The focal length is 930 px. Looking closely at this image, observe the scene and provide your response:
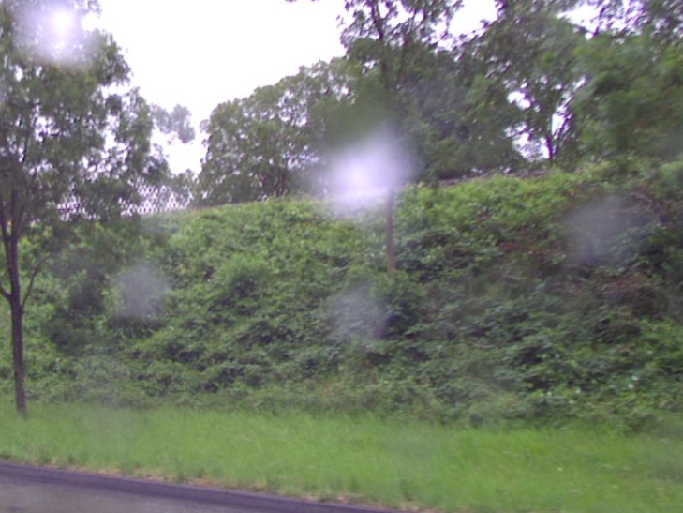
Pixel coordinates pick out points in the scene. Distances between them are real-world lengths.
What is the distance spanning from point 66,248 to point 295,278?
8363mm

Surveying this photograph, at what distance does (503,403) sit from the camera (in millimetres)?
16406

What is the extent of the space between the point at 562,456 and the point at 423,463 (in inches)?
72.1

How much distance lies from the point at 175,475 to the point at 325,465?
6.05 ft

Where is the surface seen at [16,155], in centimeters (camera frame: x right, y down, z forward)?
(-552, -174, 1546)

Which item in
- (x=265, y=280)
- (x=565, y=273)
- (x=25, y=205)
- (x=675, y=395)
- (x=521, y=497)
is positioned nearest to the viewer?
(x=521, y=497)

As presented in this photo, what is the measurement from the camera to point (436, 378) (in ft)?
59.3

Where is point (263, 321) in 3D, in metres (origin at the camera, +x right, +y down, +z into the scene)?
(-1.84, 1.47, 22.25)

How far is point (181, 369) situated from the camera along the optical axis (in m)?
21.7

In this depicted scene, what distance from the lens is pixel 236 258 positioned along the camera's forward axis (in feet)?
80.6

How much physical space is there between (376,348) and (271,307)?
505cm

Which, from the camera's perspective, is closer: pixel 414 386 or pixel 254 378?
pixel 414 386

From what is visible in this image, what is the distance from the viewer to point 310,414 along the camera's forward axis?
58.0 feet

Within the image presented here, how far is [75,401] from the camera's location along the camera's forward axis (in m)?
20.8

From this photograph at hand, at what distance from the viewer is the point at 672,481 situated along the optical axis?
11.3m

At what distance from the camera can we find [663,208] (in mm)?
21202

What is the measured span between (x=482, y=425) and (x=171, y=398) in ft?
21.5

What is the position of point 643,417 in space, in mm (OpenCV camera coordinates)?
(4329, 2366, 15254)

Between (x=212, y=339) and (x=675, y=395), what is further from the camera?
(x=212, y=339)

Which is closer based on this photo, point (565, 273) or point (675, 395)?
point (675, 395)

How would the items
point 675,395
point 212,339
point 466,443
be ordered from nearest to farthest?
point 466,443
point 675,395
point 212,339

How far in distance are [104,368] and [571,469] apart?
13084 millimetres

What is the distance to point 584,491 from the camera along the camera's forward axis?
1030cm
